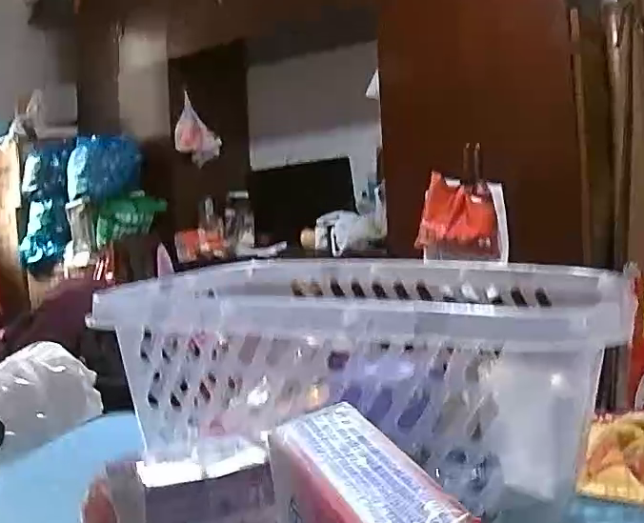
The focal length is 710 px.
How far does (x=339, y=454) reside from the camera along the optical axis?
13.3 centimetres

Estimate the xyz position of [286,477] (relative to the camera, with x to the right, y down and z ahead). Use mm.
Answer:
(-8, 43, 139)

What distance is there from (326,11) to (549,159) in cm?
113.5

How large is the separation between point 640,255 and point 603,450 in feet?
5.940

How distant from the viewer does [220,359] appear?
35.0cm

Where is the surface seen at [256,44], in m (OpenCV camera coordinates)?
(-0.324, -1.045, 3.288)

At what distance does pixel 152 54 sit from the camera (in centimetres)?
347.0

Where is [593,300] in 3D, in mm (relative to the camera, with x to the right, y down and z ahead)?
(167, 20, 416)

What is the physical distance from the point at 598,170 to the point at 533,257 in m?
0.408

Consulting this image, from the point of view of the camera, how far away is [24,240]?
137.83 inches

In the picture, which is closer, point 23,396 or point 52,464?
point 23,396

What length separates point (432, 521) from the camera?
0.362 feet

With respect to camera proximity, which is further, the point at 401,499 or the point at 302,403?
the point at 302,403

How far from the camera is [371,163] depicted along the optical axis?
3296mm

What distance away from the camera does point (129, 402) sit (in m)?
1.148

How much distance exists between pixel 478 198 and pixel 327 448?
2.454m

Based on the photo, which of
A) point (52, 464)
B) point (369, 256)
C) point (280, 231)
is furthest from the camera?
point (280, 231)

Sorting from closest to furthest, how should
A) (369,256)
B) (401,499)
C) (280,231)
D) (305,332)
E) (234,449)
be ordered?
(401,499) < (234,449) < (305,332) < (369,256) < (280,231)

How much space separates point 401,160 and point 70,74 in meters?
2.272

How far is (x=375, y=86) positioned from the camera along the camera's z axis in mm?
2932

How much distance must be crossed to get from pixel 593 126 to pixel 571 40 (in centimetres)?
32.6

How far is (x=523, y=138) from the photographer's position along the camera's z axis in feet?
8.048
